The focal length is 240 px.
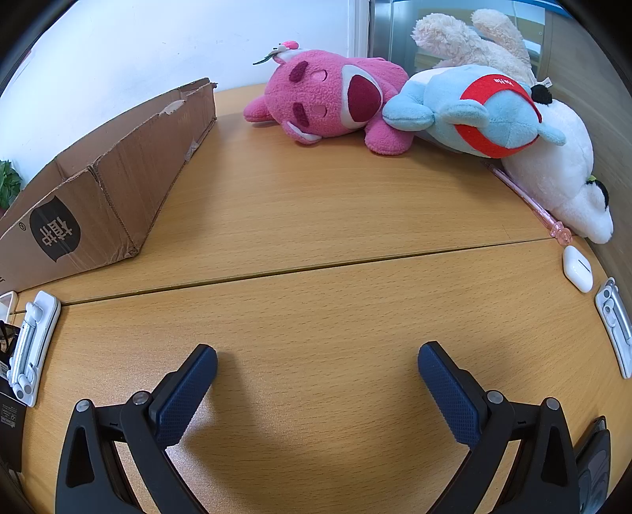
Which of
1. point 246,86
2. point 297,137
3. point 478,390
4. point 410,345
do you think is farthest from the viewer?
point 246,86

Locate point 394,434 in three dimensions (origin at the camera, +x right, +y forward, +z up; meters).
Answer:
(0.035, 0.088, -0.073)

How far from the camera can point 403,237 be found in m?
0.158

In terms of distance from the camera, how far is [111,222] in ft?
0.402

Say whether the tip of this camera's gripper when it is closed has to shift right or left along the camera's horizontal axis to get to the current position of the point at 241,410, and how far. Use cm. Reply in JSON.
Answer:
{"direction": "left", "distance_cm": 3.6}

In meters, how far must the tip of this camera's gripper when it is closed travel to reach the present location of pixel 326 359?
0.019

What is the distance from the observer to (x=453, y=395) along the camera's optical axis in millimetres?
70

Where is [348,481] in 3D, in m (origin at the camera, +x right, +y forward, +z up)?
(0.014, 0.076, -0.090)

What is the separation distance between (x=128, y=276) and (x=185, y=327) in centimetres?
7.7

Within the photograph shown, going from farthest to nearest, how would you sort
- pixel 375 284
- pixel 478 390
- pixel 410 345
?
pixel 375 284
pixel 410 345
pixel 478 390

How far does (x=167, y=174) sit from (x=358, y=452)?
269 millimetres

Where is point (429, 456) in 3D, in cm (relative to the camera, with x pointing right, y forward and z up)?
(5.2, 7.9, -8.5)

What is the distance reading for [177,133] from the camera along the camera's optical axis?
20.1 cm

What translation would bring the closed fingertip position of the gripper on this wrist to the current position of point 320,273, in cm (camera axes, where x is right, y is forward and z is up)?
(0.1, 1.3, 3.7)

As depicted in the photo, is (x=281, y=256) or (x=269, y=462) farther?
(x=281, y=256)

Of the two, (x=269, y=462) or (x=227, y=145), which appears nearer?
(x=269, y=462)

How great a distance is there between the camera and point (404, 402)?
0.097 meters

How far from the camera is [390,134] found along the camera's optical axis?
21.8 centimetres

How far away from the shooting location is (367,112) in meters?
0.213

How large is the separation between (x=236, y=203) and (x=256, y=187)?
0.026 metres

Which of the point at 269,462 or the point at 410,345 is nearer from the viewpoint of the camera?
the point at 269,462

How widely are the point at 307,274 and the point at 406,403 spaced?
0.089m

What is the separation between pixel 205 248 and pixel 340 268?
9.4cm

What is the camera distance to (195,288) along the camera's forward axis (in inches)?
5.39

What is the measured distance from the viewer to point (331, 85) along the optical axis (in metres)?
0.187

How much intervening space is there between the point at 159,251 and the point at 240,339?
103 millimetres

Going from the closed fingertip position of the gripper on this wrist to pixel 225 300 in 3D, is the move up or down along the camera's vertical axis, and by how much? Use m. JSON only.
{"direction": "up", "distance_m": 0.021}
